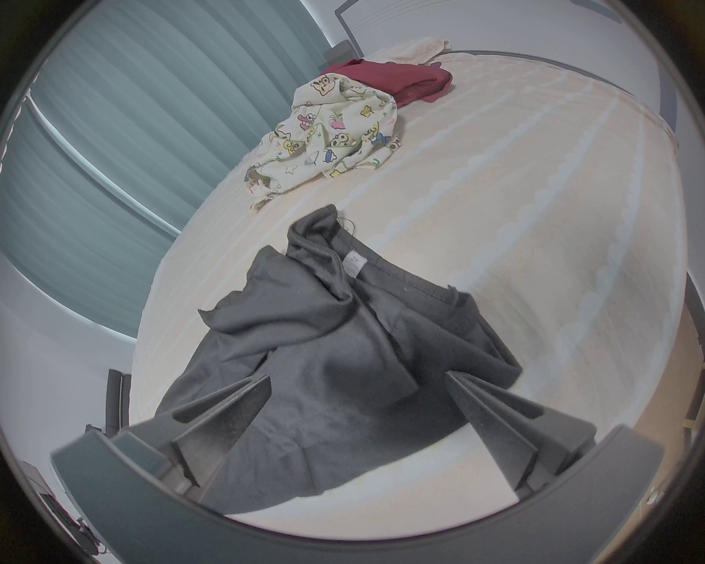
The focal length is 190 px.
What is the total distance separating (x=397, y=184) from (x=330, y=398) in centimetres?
20.8

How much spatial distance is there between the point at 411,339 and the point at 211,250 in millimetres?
483

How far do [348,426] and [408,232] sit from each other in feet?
0.500

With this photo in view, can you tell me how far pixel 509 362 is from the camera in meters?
0.082

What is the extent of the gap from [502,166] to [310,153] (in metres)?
0.252

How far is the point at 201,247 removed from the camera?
1.522 feet

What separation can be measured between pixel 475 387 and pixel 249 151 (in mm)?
1631

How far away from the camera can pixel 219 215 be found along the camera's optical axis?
506 mm

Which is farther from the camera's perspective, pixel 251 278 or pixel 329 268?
pixel 251 278

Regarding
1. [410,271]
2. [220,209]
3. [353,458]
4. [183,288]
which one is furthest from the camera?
[220,209]

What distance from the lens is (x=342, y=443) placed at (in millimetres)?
97

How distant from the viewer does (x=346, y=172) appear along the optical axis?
0.247m

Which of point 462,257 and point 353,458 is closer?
point 353,458

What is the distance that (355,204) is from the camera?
0.676 ft

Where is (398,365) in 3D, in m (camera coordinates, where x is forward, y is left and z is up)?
(0.106, -0.027, -0.049)

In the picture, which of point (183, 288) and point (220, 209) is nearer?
point (183, 288)

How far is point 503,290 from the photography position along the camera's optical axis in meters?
0.104

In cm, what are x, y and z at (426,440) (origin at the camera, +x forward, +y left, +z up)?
(8.3, -4.2, -8.8)

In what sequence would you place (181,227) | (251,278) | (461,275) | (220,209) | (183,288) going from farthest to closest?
(181,227) → (220,209) → (183,288) → (251,278) → (461,275)

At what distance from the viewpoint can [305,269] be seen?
0.529 feet

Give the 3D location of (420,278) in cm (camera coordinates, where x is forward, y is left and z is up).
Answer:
(13.6, -5.0, 0.3)

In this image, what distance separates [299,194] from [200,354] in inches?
10.95

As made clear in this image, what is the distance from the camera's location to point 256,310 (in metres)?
0.153
